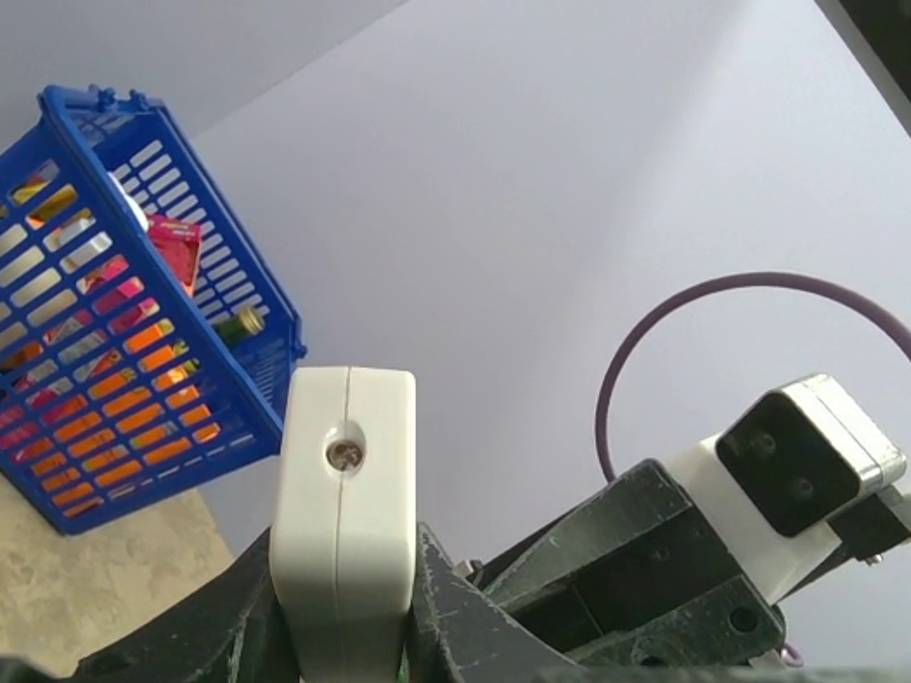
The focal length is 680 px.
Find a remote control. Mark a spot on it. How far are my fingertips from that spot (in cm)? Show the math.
Where the fingertips would meet: at (354, 533), depth ≈ 14.8 cm
Remote control: at (342, 520), depth ≈ 9.0 cm
Ahead = object depth − fingertip depth = 9.0 − 14.8 = -5.8 cm
Right of the fingertips ≈ 0.2 cm
Down from the fingertips ≈ -1.1 cm
Total distance = √(ahead² + right² + down²) = √((-5.8)² + 0.2² + (-1.1)²) = 5.9 cm
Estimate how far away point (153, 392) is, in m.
0.475
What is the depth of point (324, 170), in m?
0.864
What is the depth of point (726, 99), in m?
0.794
